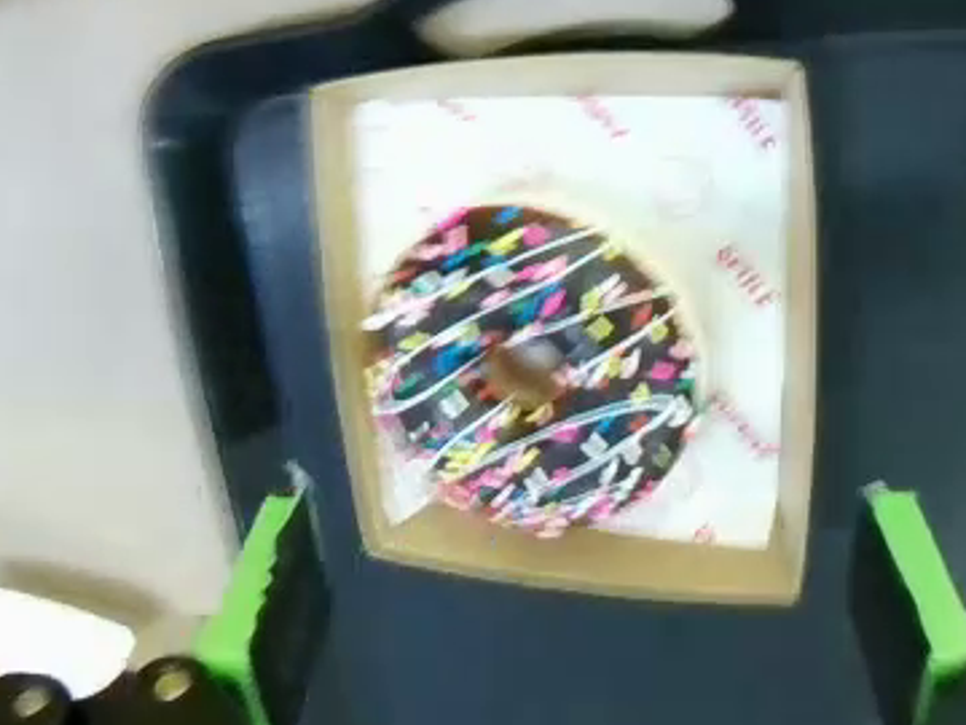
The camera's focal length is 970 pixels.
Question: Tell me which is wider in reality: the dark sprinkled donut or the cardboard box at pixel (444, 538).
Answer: The cardboard box

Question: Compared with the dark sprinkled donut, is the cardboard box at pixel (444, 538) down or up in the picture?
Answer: Down

